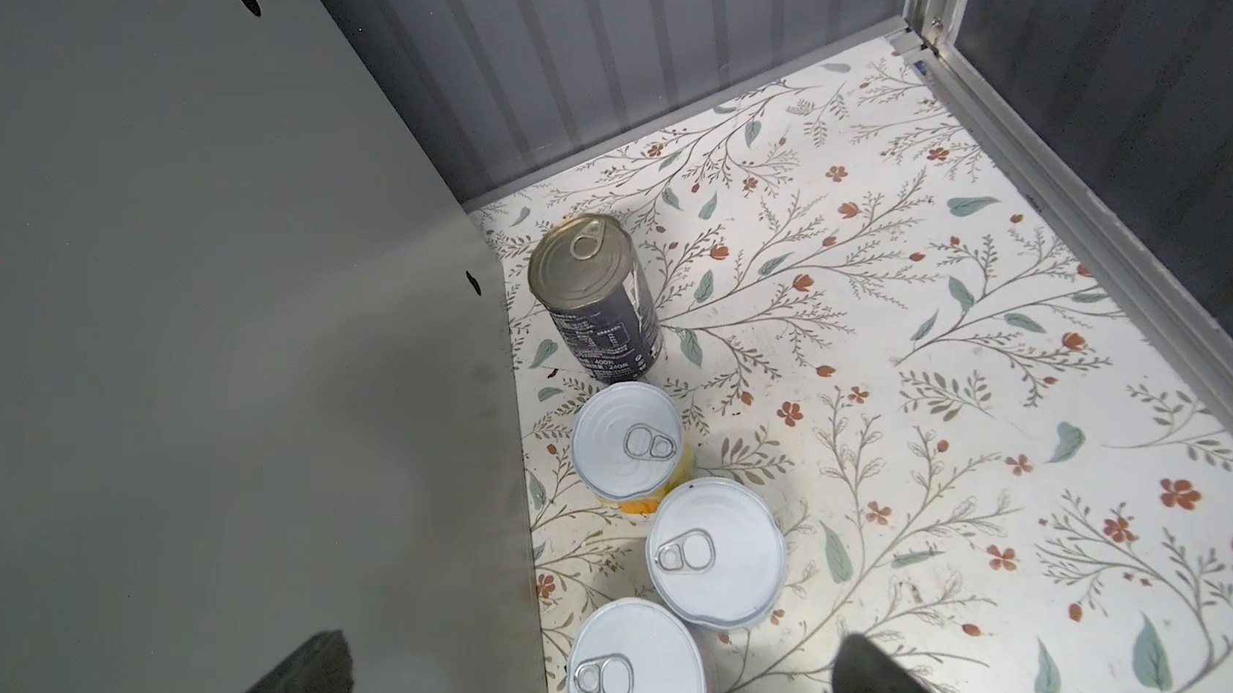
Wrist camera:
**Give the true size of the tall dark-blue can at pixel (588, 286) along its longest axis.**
About 12.1cm

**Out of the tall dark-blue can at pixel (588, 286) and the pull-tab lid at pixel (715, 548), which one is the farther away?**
The tall dark-blue can

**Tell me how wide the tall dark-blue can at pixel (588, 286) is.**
About 6.7cm

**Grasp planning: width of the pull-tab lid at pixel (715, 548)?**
About 7.4cm

